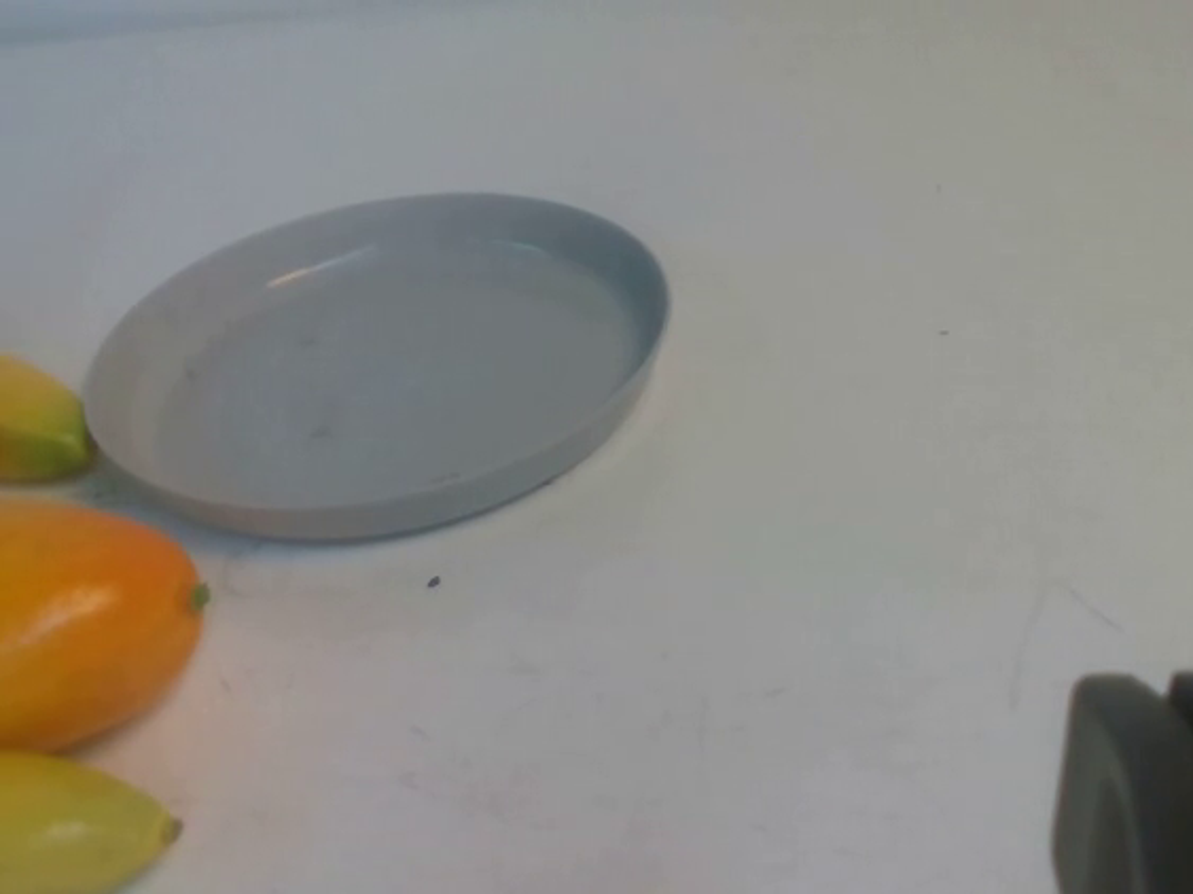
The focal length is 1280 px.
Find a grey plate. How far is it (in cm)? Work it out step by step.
Pixel: (374, 369)
Opposite edges: (90, 421), (664, 316)
Apparent size = sqrt((664 - 90)**2 + (421 - 316)**2) = 584 px
True size ~ 18.3 cm
Distance = focal length * true size / apparent size = 1280 * 18.3 / 584 = 40.1 cm
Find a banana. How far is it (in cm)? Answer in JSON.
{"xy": [81, 831], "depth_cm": 26.6}
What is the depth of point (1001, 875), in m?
0.267
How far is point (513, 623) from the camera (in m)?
0.338
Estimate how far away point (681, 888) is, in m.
0.272
